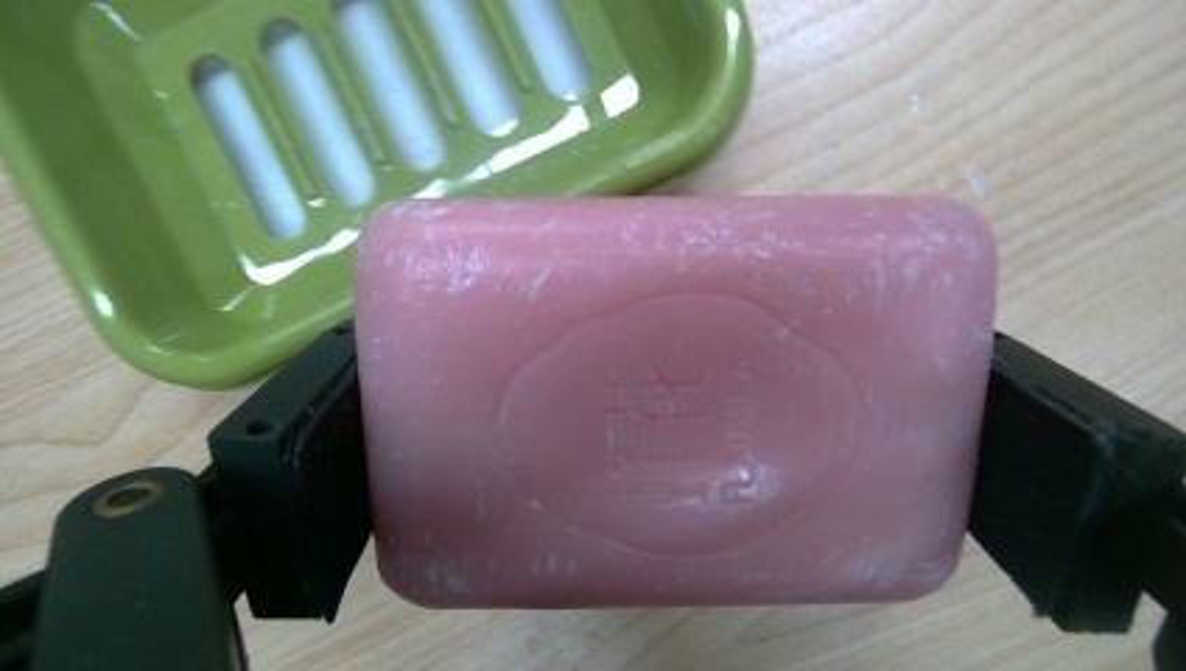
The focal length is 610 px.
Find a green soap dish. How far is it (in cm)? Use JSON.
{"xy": [219, 124], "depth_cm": 13.0}
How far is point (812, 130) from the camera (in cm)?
13.8
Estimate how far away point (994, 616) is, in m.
0.150
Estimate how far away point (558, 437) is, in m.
0.072
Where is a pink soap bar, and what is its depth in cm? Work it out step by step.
Pixel: (672, 373)
Endpoints: (365, 402), (983, 402)
Apparent span = 983 - 365 = 618 px
Actual span ≈ 7.4 cm
Distance from the camera = focal length · actual span / apparent span = 610 · 7.4 / 618 = 7.3 cm
